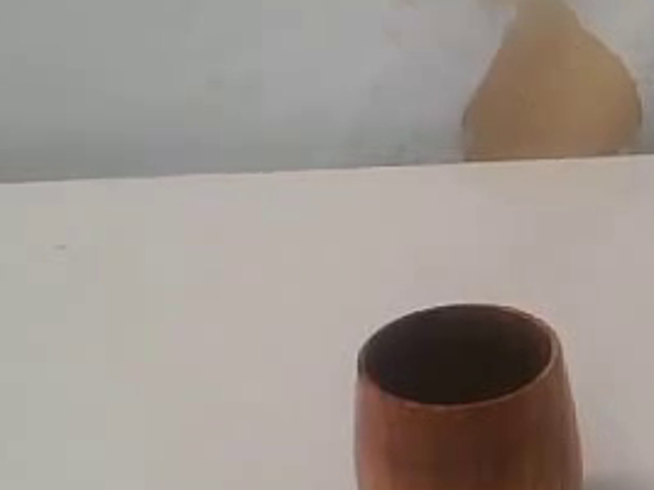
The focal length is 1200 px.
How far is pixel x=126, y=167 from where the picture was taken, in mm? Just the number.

776

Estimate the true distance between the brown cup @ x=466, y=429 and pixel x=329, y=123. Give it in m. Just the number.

0.411

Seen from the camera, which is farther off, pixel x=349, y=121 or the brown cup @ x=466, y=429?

pixel x=349, y=121

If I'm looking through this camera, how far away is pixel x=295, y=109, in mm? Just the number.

735

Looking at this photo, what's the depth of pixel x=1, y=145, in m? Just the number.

0.775

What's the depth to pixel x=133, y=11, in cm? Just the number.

70.9

